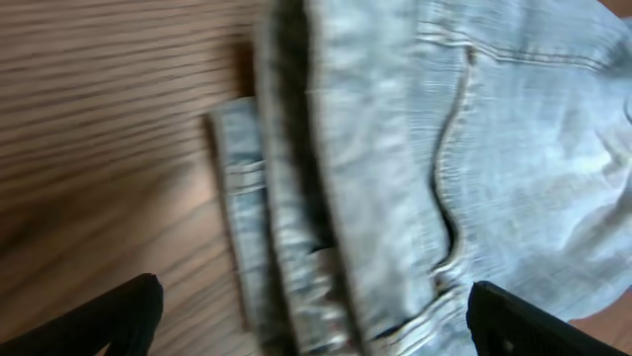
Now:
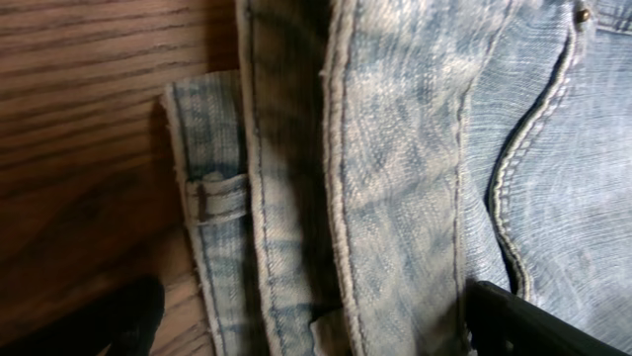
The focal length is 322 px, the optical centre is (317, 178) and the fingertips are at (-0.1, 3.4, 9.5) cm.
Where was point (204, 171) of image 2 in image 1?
[238, 159]
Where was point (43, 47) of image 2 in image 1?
[134, 87]
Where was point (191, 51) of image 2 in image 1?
[222, 85]
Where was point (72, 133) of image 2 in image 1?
[152, 139]
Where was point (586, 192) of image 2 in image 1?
[511, 177]
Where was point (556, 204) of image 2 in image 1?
[488, 185]
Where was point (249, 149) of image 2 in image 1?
[266, 144]
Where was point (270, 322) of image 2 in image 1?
[280, 253]
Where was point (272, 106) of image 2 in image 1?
[281, 118]
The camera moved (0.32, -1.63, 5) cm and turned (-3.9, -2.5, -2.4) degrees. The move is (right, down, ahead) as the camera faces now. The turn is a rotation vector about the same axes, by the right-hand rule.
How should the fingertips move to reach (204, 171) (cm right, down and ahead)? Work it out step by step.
Same point in image 1: (238, 159)
Lens distortion: small
Corrected for the turn = (238, 159) rotated by (3.9, 2.5, 2.4) degrees = (254, 134)
Parallax in x = 254 - 204 = 50 px
Pixels from centre = 254 - 317 = -63 px
Depth = (focal length × move right - pixels from centre × move ahead) / parallax = (322 × 0.32 - (-63) × 5) / 50 = (103.04 - (-315)) / 50 = 418.04 / 50 = 8.4 cm
Right of the camera = (x - centre x) × depth / focal length = (204 - 317) × 8.4 / 322 = -2.9 cm
Down from the camera = (y - centre y) × depth / focal length = (171 - 178) × 8.4 / 322 = -0.2 cm
Offset = (right, down, depth) - fingertips = (-2.9, -0.2, 8.4) - (-0.1, 3.4, 9.5) = (-2.8, -3.6, -1.1) cm
Between the fingers? no
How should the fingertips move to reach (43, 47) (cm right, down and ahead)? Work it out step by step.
Same point in image 1: (134, 87)
Lens distortion: small
Corrected for the turn = (134, 87) rotated by (3.9, 2.5, 2.4) degrees = (153, 58)
Parallax in x = 153 - 43 = 110 px
Pixels from centre = 153 - 317 = -164 px
Depth = (focal length × move right - pixels from centre × move ahead) / parallax = (322 × 0.32 - (-164) × 5) / 110 = (103.04 - (-820)) / 110 = 923.04 / 110 = 8.4 cm
Right of the camera = (x - centre x) × depth / focal length = (43 - 317) × 8.4 / 322 = -7.1 cm
Down from the camera = (y - centre y) × depth / focal length = (47 - 178) × 8.4 / 322 = -3.4 cm
Offset = (right, down, depth) - fingertips = (-7.1, -3.4, 8.4) - (-0.1, 3.4, 9.5) = (-7.0, -6.8, -1.1) cm
Between the fingers? no
